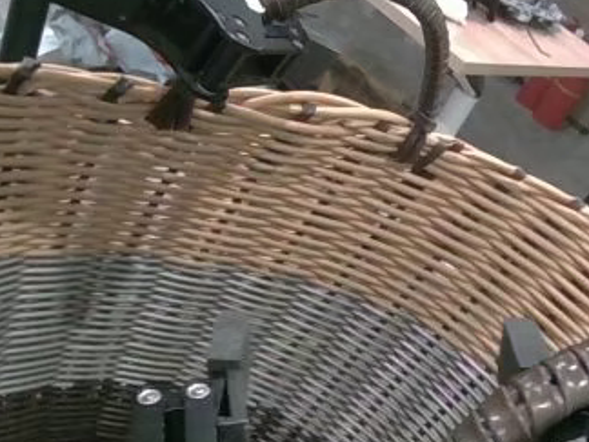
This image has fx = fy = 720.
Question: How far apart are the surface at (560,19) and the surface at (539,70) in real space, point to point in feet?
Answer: 1.0 feet

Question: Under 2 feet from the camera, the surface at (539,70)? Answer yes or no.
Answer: No

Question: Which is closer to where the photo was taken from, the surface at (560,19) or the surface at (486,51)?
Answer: The surface at (486,51)

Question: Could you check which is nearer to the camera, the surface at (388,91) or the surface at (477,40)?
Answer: The surface at (477,40)

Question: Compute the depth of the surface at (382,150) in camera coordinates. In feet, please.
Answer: 1.2 feet

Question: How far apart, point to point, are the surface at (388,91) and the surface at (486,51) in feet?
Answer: 3.4 feet

